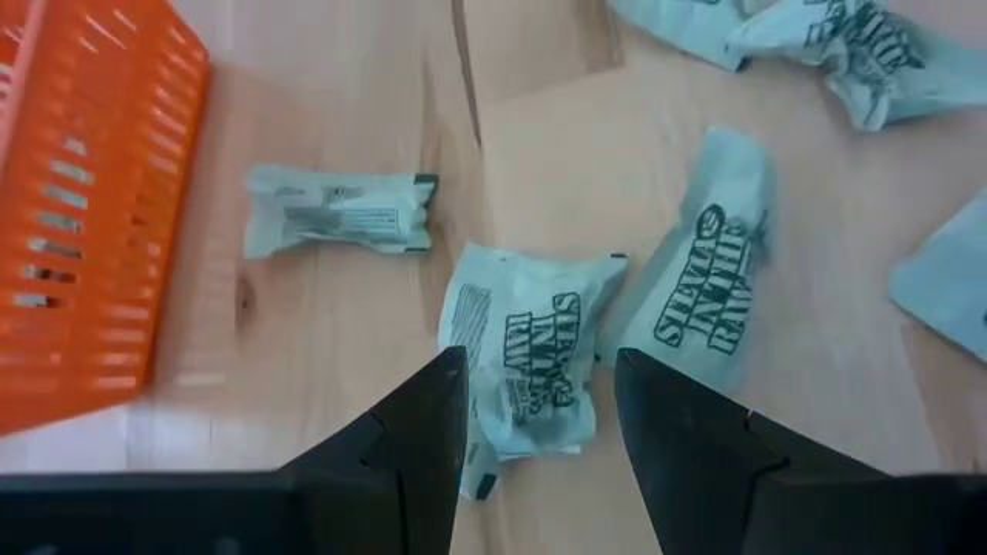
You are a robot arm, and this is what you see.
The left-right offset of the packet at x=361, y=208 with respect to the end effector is five centimetres left.
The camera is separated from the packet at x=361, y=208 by fourteen centimetres.
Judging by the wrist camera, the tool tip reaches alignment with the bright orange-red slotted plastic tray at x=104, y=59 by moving up.
